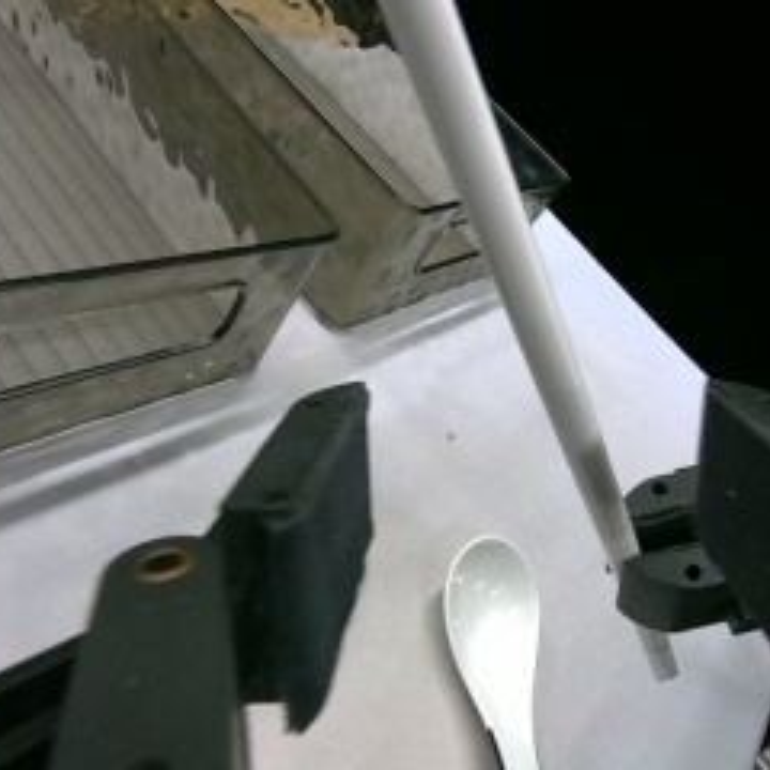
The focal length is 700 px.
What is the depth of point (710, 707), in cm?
30.9
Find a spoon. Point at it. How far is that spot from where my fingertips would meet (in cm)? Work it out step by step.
Where the fingertips would meet: at (540, 431), depth: about 11.4 cm
Spoon: at (489, 588), depth: about 26.0 cm
Forward = object depth - fingertip depth = 26.0 - 11.4 = 14.6 cm
Right of the fingertips: about -0.7 cm
Down from the fingertips: about 6.8 cm
Straight-line distance = sqrt(forward^2 + right^2 + down^2) = sqrt(14.6^2 + (-0.7)^2 + 6.8^2) = 16.1 cm
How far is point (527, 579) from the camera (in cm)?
27.0
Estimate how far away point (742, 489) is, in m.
0.09
